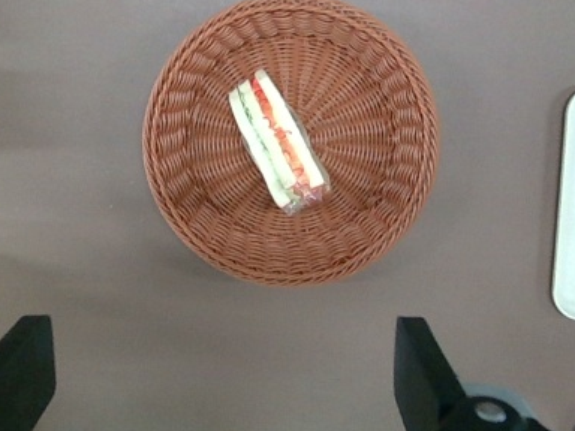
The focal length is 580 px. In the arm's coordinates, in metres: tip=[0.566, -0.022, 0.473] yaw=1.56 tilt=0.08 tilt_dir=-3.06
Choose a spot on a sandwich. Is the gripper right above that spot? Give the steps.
Sandwich: pixel (276, 139)
Where the gripper would land: (260, 162)
Offset right in the image: about 0.015 m
Offset up in the image: about 0.020 m
Image right, in the arm's axes = (cos(yaw), sin(yaw)) = (cos(1.56), sin(1.56)) = (0.011, 1.000)
Image up, in the arm's axes = (-sin(yaw), cos(yaw)) = (-1.000, 0.011)
Move = offset right * image right + offset up * image up = 0.015 * (0.011, 1.000) + 0.020 * (-1.000, 0.011) = (-0.020, 0.015) m
Target = tip + move = (0.566, -0.022) + (-0.020, 0.015) = (0.546, -0.007) m
Distance to move = sqrt((-0.020)^2 + 0.015^2) = 0.025 m
Lined up (within 0.02 m)? 0.025 >= 0.02, so no
